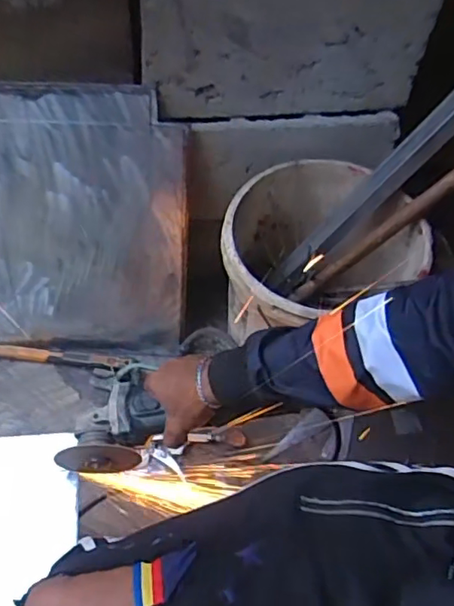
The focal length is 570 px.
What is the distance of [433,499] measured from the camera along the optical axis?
45.6cm

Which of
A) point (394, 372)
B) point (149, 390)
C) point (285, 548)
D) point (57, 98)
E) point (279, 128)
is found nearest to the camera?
point (285, 548)

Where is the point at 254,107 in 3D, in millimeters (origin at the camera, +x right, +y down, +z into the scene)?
(36, -289, 890)

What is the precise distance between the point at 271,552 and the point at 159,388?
24.4cm

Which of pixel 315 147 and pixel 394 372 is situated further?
pixel 315 147

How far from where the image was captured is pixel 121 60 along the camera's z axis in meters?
0.86

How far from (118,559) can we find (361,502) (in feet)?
0.67

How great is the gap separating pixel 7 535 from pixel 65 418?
1.201 feet

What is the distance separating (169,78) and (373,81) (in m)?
0.30

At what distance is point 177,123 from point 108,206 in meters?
0.17

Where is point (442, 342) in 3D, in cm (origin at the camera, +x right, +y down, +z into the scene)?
(16.4, 3.3, 45.6)

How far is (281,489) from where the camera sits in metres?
0.48

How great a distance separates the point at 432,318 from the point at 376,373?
0.07 m

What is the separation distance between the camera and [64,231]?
0.94m

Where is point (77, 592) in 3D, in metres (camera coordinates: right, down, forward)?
(-0.118, 0.228, 0.420)

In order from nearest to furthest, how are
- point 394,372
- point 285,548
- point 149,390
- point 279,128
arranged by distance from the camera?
point 285,548
point 394,372
point 149,390
point 279,128

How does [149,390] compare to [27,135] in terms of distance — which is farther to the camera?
[27,135]

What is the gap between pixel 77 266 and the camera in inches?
38.98

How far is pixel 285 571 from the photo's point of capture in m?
0.42

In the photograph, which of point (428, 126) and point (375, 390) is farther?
point (428, 126)

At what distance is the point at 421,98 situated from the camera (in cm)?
137.5

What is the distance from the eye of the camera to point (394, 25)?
0.82m

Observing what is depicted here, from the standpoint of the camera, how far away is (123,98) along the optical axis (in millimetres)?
828
